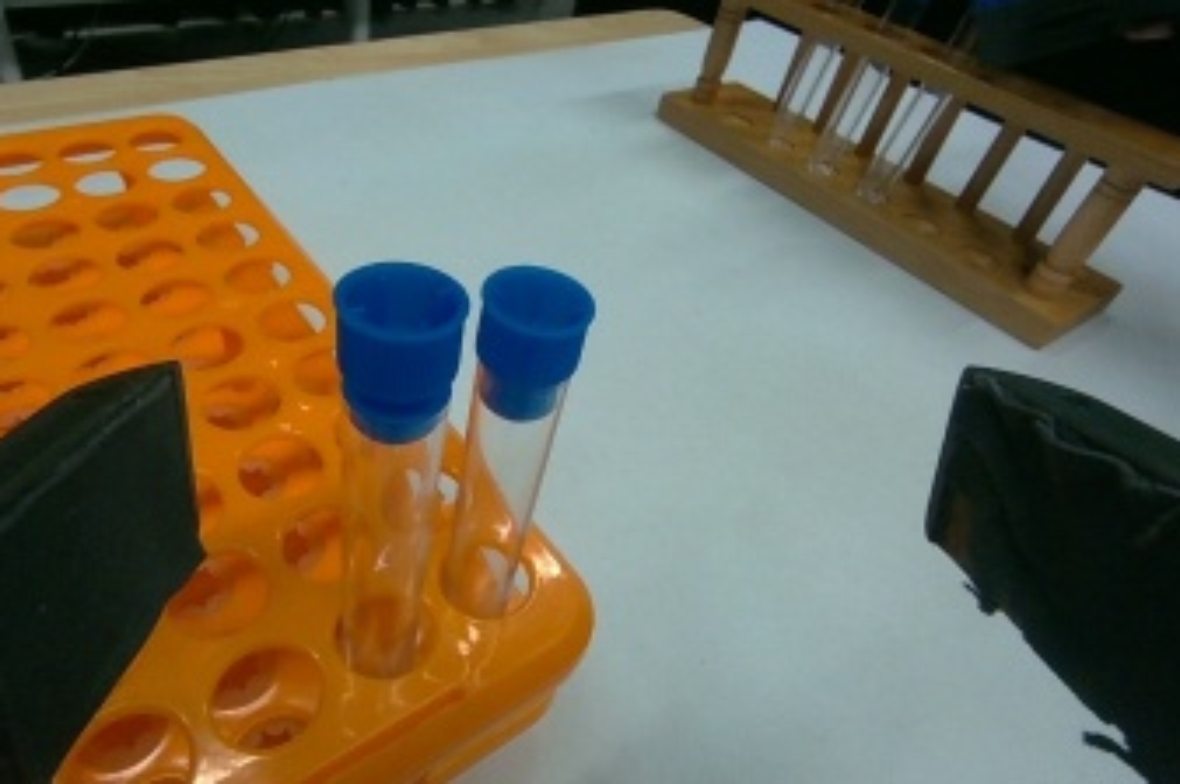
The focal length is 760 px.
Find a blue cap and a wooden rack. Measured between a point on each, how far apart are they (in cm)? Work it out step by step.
Blue cap: at (400, 302), depth ≈ 9.5 cm
Wooden rack: at (1027, 285), depth ≈ 33.0 cm
Difference across the image ≈ 24.7 cm
Depth difference = 33.0 - 9.5 = 23.5 cm
Total distance = sqrt(difference across the image^2 + depth difference^2) = sqrt(24.7^2 + 23.5^2) = 34.1 cm
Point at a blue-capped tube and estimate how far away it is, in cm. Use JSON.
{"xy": [533, 299], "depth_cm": 11.2}
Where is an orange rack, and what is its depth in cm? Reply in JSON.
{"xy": [1, 267], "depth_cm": 20.3}
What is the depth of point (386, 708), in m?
0.128
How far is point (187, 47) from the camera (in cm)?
196.0
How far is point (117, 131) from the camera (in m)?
0.267
